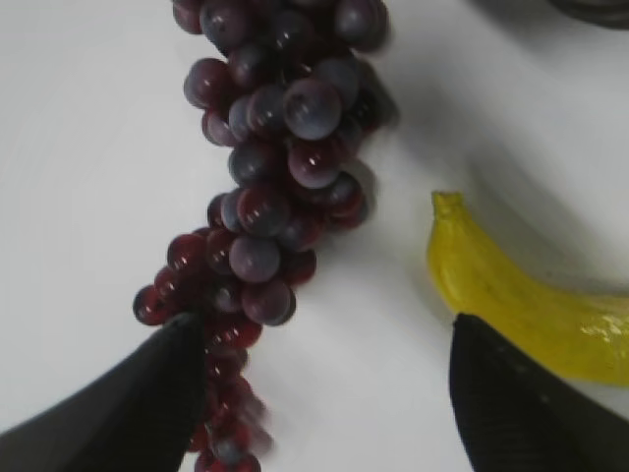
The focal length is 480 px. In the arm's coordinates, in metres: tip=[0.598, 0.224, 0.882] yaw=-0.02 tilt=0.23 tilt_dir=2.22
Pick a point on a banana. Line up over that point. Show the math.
Banana: pixel (531, 295)
Spot straight below the gripper: (356, 248)
Error right in the picture ≈ 0.073 m
Error up in the picture ≈ -0.011 m
Picture right, in the arm's axes = (cos(yaw), sin(yaw)) = (cos(-0.02), sin(-0.02)) = (1.000, -0.020)
Picture up, in the arm's axes = (-sin(yaw), cos(yaw)) = (0.020, 1.000)
Move = error right * picture right + error up * picture up = 0.073 * (1.000, -0.020) + (-0.011) * (0.020, 1.000) = (0.073, -0.012) m
Goal = tip + move = (0.598, 0.224) + (0.073, -0.012) = (0.671, 0.212) m
Length of the move = sqrt(0.073^2 + (-0.012)^2) = 0.074 m
Lined up to begin with (within 0.02 m)? 0.074 >= 0.02, so no
